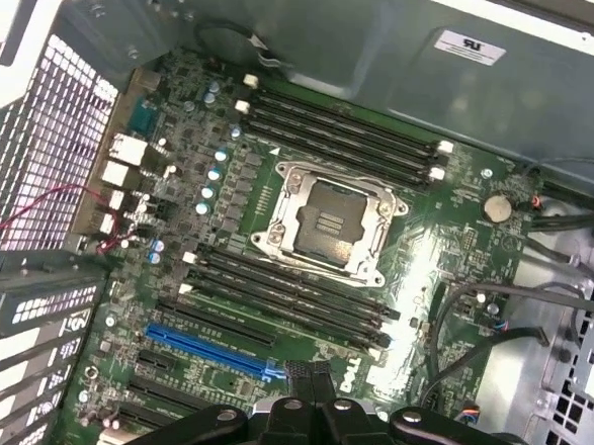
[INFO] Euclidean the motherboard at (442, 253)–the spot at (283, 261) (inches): 4.7
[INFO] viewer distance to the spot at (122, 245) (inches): 11.2
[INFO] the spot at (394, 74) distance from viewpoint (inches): 9.7
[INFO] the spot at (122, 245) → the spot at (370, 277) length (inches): 7.2
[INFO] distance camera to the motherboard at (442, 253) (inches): 11.8
